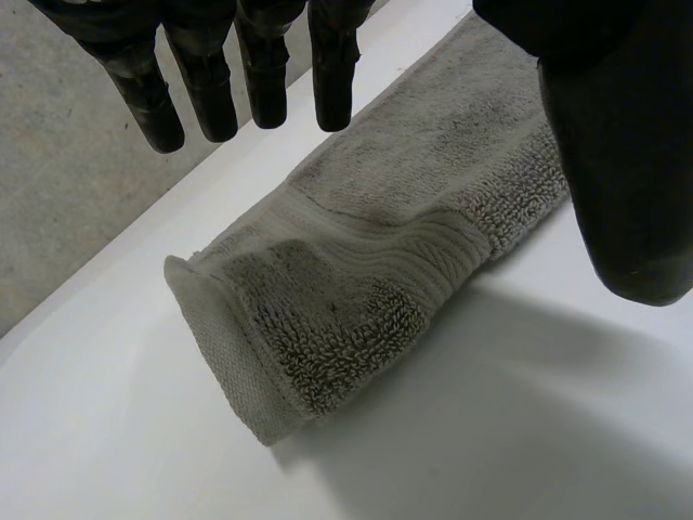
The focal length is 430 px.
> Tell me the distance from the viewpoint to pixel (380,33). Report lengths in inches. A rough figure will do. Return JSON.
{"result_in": 23}
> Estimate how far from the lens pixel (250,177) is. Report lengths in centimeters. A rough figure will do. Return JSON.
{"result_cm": 44}
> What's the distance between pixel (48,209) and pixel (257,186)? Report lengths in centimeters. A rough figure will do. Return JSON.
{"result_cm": 35}
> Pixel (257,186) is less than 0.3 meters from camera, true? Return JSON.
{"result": false}
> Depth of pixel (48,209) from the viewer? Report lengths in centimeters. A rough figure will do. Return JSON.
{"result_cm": 56}
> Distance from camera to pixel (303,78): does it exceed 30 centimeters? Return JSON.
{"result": true}
